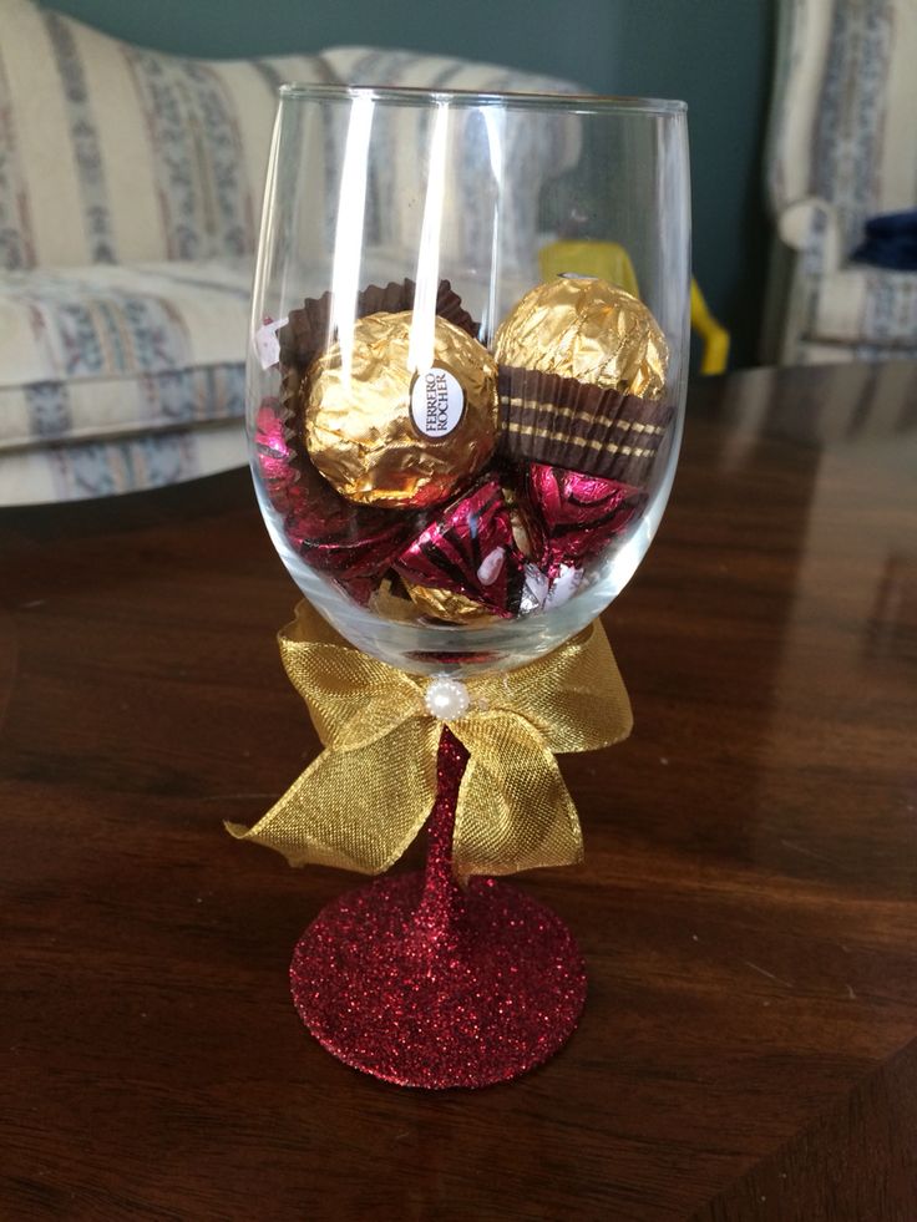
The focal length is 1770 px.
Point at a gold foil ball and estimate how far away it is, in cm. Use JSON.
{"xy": [400, 412], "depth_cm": 30.9}
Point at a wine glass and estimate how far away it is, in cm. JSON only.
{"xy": [464, 481], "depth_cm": 31.9}
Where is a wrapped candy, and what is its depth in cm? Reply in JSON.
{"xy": [582, 379], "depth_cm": 31.5}
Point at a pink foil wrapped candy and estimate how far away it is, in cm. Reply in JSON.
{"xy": [470, 552], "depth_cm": 31.7}
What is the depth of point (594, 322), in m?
0.318
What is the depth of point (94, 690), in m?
0.487
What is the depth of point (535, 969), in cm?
38.3
